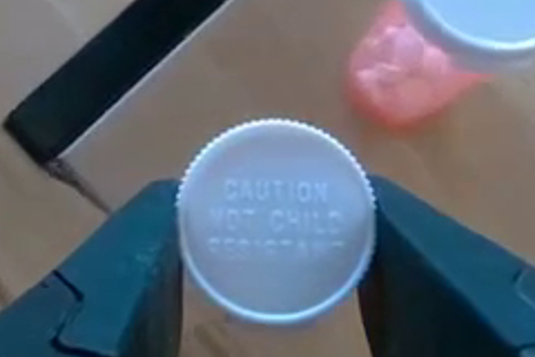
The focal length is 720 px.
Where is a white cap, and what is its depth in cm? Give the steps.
Position in the image: (273, 195)
Edge pixels: (275, 121), (275, 322)
Apparent size = 322 − 121 = 201 px
True size ≈ 2.6 cm
Depth = focal length × true size / apparent size = 720 × 2.6 / 201 = 9.3 cm
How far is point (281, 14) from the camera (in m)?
0.169
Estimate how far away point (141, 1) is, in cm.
13.4
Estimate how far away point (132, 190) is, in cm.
15.6
